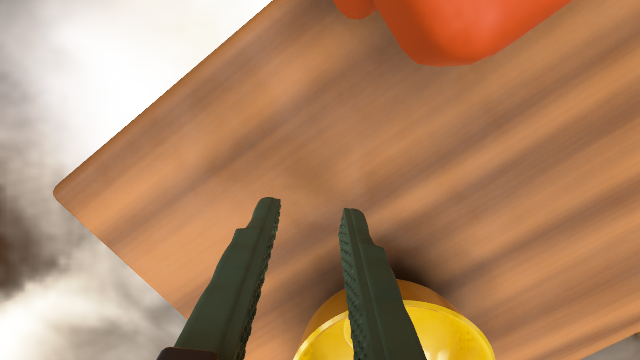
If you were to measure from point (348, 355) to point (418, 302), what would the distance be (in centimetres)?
9.5

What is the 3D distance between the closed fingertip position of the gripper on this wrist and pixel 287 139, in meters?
0.049

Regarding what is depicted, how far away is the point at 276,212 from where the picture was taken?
0.147m

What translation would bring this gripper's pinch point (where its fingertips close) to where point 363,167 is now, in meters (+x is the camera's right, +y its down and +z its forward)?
(0.032, -0.028, 0.023)

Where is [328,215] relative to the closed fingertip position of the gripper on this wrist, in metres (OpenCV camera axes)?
(0.011, 0.003, 0.033)

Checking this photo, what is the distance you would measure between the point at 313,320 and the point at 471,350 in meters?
0.099

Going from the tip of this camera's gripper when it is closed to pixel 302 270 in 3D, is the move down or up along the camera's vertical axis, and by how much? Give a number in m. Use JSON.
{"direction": "down", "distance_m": 0.042}

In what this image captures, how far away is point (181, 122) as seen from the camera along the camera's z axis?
0.180 metres

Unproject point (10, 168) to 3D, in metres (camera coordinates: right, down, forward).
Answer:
(-0.218, -0.008, 0.219)

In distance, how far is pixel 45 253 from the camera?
0.241 meters

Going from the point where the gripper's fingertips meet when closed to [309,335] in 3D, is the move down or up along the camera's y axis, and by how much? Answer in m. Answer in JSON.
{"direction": "down", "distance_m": 0.064}

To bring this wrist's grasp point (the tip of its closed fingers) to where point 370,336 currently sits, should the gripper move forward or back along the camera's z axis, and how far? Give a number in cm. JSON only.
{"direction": "back", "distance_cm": 8.4}

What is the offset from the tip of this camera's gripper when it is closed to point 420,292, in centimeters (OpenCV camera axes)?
(6.2, 4.3, 0.8)

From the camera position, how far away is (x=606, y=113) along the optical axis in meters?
0.181

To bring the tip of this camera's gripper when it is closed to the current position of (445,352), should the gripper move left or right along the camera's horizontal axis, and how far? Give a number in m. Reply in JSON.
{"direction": "right", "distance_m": 0.091}

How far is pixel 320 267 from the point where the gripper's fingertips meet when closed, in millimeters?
61

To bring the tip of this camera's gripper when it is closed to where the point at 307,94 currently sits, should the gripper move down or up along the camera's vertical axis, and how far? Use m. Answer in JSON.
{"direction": "up", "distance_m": 0.068}

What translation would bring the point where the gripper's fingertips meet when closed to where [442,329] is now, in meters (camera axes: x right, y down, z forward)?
(0.088, 0.081, 0.043)

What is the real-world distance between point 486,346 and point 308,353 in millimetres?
107

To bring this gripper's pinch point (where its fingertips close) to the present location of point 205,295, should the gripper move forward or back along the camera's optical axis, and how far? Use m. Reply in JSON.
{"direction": "back", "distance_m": 0.079}
